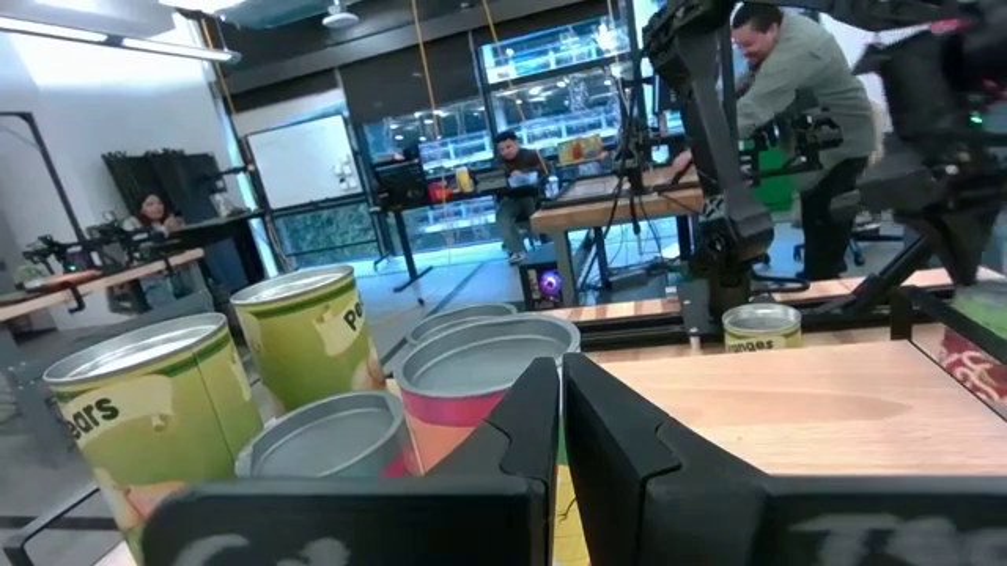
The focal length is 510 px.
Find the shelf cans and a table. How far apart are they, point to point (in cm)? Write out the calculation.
Shelf cans: pixel (315, 337), depth: about 27.2 cm
Table: pixel (850, 403), depth: about 25.2 cm
Offset in the image plane: about 27.5 cm
Depth offset = 27.2 - 25.2 = 2.0 cm
Distance = sqrt(offset in the image plane^2 + depth offset^2) = sqrt(27.5^2 + 2.0^2) = 27.6 cm
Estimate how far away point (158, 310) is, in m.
3.39
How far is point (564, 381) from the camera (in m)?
0.09
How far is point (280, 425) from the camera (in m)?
0.22
